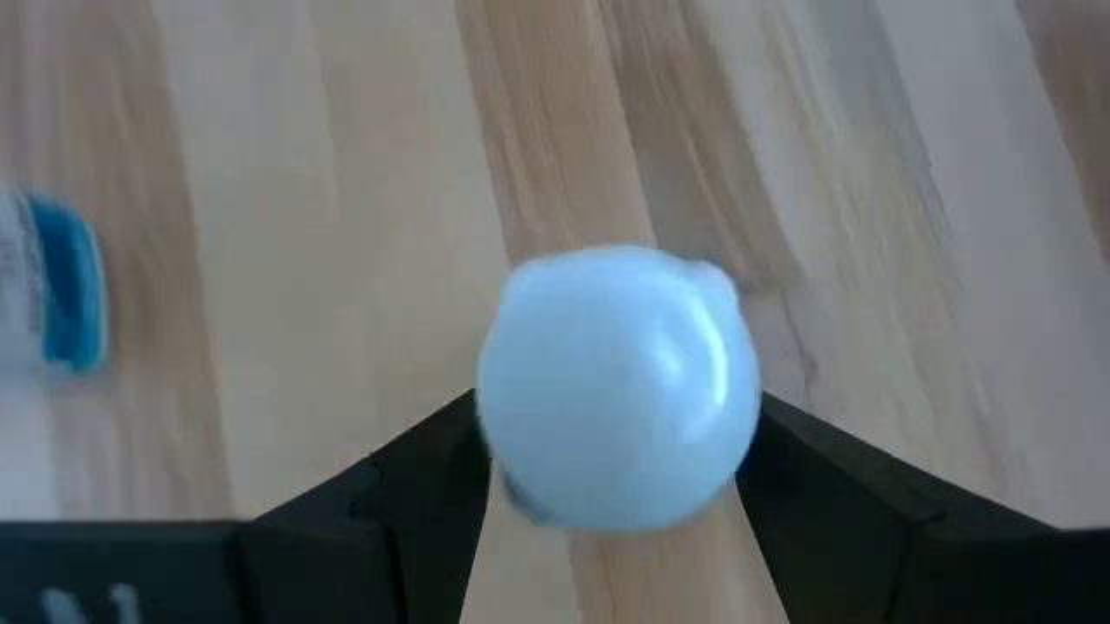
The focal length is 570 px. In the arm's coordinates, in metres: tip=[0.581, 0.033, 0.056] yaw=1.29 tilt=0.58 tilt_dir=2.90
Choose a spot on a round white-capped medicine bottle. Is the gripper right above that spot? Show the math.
Round white-capped medicine bottle: pixel (618, 385)
Where the gripper would land: (614, 411)
Offset right in the picture ~ -0.002 m
Offset up in the picture ~ 0.002 m
Picture right, in the arm's axes = (cos(yaw), sin(yaw)) = (cos(1.29), sin(1.29)) = (0.277, 0.961)
Picture up, in the arm's axes = (-sin(yaw), cos(yaw)) = (-0.961, 0.277)
Move = offset right * picture right + offset up * picture up = -0.002 * (0.277, 0.961) + 0.002 * (-0.961, 0.277) = (-0.002, -0.001) m
New position = tip + move = (0.581, 0.033) + (-0.002, -0.001) = (0.579, 0.032) m
Length of the move = sqrt((-0.002)**2 + (-0.001)**2) = 0.002 m
Lined up (within 0.02 m)? 0.002 < 0.02, so yes
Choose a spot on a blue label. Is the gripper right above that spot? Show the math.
Blue label: pixel (54, 286)
Where the gripper would land: (614, 411)
Offset right in the picture ~ -0.136 m
Offset up in the picture ~ 0.032 m
Picture right, in the arm's axes = (cos(yaw), sin(yaw)) = (cos(1.29), sin(1.29)) = (0.277, 0.961)
Picture up, in the arm's axes = (-sin(yaw), cos(yaw)) = (-0.961, 0.277)
Move = offset right * picture right + offset up * picture up = -0.136 * (0.277, 0.961) + 0.032 * (-0.961, 0.277) = (-0.068, -0.122) m
New position = tip + move = (0.581, 0.033) + (-0.068, -0.122) = (0.513, -0.089) m
Length of the move = sqrt((-0.068)**2 + (-0.122)**2) = 0.140 m
Lined up (within 0.02 m)? 0.140 >= 0.02, so no
